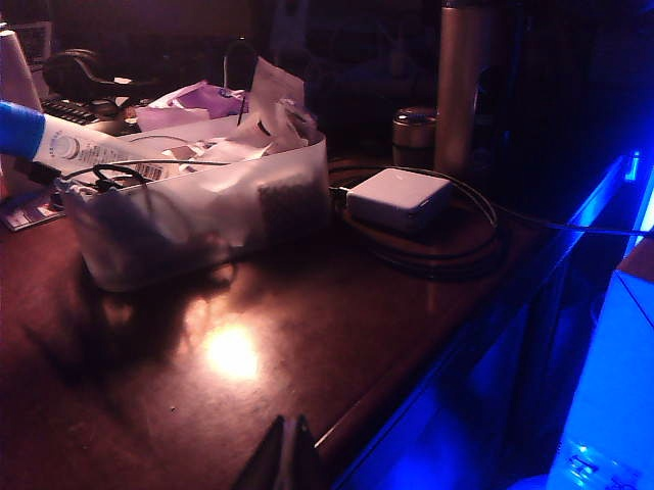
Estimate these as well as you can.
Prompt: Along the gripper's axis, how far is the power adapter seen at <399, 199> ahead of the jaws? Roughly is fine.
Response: 33 centimetres

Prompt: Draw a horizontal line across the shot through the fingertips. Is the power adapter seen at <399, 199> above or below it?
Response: above

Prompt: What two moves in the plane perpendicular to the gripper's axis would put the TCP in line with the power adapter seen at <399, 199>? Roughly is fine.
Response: right 6 centimetres; down 11 centimetres

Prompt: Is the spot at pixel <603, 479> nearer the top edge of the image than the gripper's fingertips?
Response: no

